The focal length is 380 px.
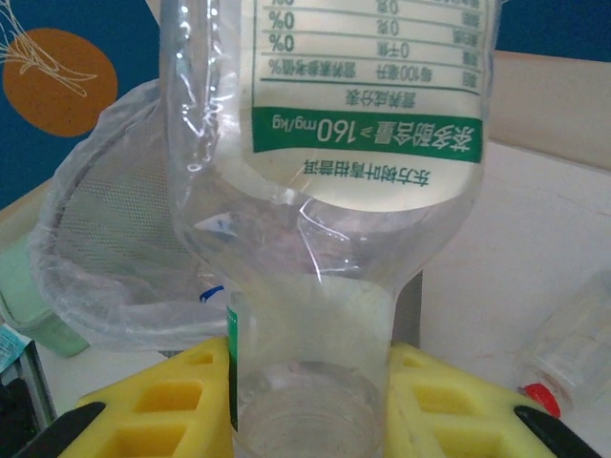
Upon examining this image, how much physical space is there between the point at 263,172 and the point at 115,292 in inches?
5.82

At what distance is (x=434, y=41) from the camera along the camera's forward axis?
72 millimetres

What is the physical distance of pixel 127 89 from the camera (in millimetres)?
659

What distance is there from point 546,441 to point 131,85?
29.67 inches

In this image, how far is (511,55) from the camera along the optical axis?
0.505 metres

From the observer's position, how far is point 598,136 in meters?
0.493

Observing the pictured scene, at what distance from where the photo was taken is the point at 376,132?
0.075 metres

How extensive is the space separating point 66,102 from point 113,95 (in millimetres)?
74

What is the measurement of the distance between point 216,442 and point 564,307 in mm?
441

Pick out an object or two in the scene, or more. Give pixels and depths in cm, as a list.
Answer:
- bin (105, 239): 28.1 cm

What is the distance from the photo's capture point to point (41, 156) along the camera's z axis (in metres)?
0.612

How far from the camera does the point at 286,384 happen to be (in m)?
0.073

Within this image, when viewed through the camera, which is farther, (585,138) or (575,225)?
(585,138)

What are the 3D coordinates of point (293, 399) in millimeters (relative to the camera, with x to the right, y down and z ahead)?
(-2, 30, 66)

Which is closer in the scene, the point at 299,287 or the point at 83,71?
the point at 299,287

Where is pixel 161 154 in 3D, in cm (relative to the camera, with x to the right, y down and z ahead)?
(-12.3, -6.5, 32.6)

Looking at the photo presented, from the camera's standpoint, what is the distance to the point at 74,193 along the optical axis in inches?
10.63

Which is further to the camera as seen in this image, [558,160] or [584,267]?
[558,160]
